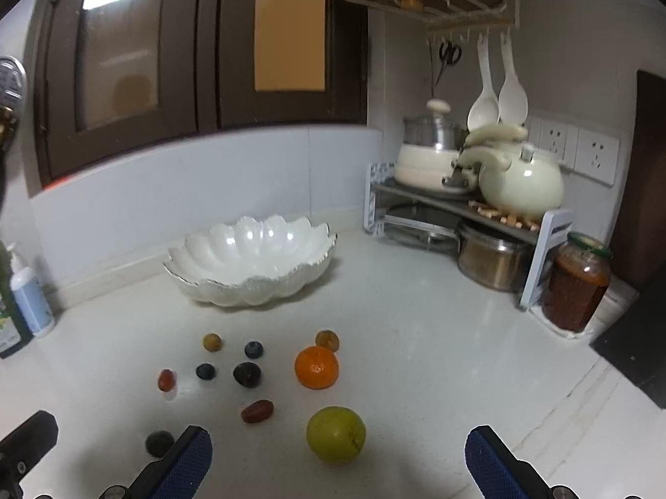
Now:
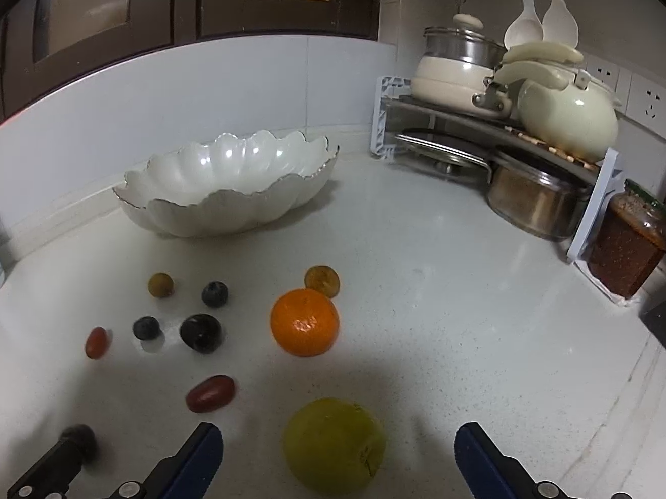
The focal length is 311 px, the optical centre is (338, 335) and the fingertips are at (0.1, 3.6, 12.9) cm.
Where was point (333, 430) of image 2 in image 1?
[333, 422]
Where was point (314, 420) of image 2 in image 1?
[322, 418]
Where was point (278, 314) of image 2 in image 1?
[300, 362]
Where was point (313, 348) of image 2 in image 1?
[323, 383]
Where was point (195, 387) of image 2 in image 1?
[246, 408]
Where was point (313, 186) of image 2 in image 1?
[320, 269]
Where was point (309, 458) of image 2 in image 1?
[320, 441]
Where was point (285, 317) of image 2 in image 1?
[304, 363]
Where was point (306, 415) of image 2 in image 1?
[319, 415]
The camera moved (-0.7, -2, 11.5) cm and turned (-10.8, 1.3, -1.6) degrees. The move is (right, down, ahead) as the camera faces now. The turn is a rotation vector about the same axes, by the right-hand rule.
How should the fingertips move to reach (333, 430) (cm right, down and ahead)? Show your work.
In image 1: (333, 422)
Lens distortion: small
Without the rotation = (333, 422) rotated by (10.8, -1.3, 1.6) degrees = (325, 361)
Disparity in y = 361 - 430 = -69 px
Pixels from centre = 361 - 335 = 26 px
Depth = (focal length * move down - pixels from centre * move ahead) / disparity = (311 * (-2) - 26 * 11.5) / (-69) = (-622 - 299) / (-69) = -921 / (-69) = 13.3 cm
Right of the camera = (x - centre x) * depth / focal length = (333 - 338) * 13.3 / 311 = -0.2 cm
Down from the camera = (y - centre y) * depth / focal length = (430 - 335) * 13.3 / 311 = 4.1 cm
Offset = (right, down, depth) - fingertips = (-0.2, 4.1, 13.3) - (0.1, 3.6, 12.9) = (-0.3, 0.5, 0.4) cm
Between the fingers? yes
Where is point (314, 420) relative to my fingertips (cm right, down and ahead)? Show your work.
In image 1: (322, 418)
Lens distortion: small
Without the rotation = (322, 418) rotated by (10.8, -1.3, 1.6) degrees = (314, 357)
Disparity in y = 357 - 420 = -63 px
Pixels from centre = 357 - 335 = 22 px
Depth = (focal length * move down - pixels from centre * move ahead) / disparity = (311 * (-2) - 22 * 11.5) / (-63) = (-622 - 253) / (-63) = -875 / (-63) = 13.9 cm
Right of the camera = (x - centre x) * depth / focal length = (314 - 338) * 13.9 / 311 = -1.1 cm
Down from the camera = (y - centre y) * depth / focal length = (420 - 335) * 13.9 / 311 = 3.8 cm
Offset = (right, down, depth) - fingertips = (-1.1, 3.8, 13.9) - (0.1, 3.6, 12.9) = (-1.2, 0.2, 1.0) cm
Between the fingers? maybe
